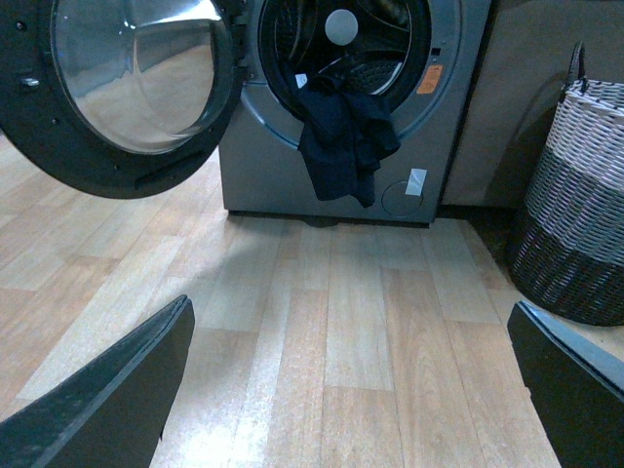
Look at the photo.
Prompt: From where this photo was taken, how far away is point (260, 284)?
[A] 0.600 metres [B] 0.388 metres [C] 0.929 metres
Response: [C]

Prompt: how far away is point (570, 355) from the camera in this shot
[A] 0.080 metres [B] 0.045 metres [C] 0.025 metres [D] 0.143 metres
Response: [A]

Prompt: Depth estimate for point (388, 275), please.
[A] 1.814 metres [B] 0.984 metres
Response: [B]

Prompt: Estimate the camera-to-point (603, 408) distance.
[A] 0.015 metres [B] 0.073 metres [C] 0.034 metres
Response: [B]

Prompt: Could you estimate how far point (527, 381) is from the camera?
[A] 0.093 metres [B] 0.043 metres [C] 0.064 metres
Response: [A]

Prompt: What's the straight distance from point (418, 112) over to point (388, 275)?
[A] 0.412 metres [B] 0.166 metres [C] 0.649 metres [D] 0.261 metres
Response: [A]

